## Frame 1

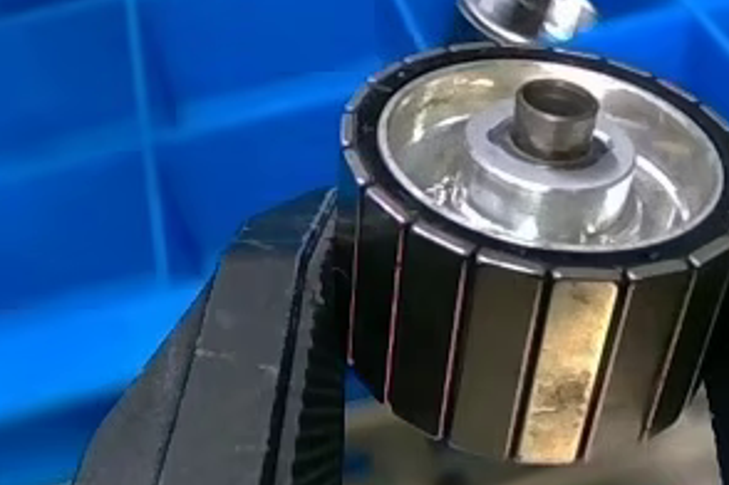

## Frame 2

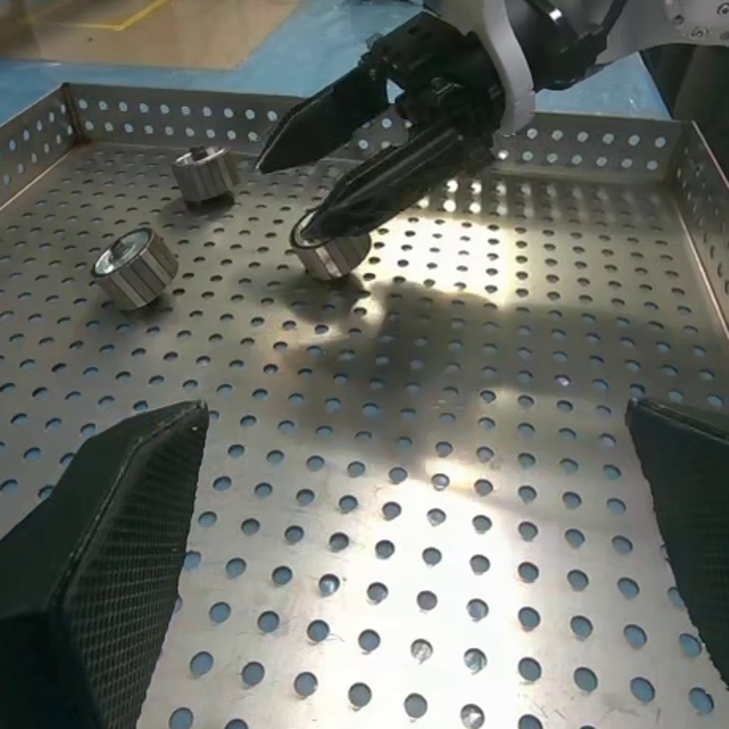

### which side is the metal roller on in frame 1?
right

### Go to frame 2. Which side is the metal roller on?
left

